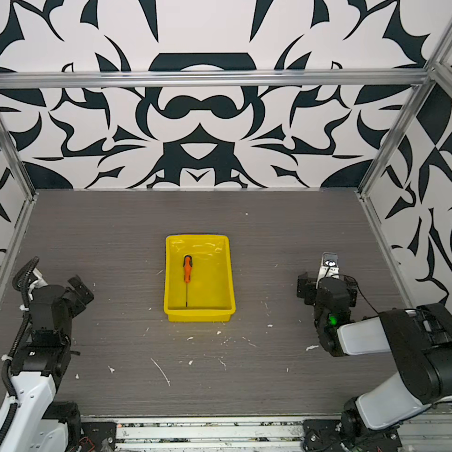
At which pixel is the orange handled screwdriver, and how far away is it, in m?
(187, 263), 1.019 m
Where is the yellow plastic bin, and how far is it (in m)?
(198, 284), 0.996 m
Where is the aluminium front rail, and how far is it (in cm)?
(434, 439), 76.9 cm
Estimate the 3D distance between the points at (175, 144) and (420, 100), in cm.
70.9
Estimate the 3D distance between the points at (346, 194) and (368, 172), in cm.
10.3
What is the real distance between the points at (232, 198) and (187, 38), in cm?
54.5
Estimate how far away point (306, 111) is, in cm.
106.0
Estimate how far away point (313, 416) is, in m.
0.788
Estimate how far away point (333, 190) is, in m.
1.248
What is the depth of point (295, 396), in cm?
81.7
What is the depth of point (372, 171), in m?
1.195
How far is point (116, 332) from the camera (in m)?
0.917
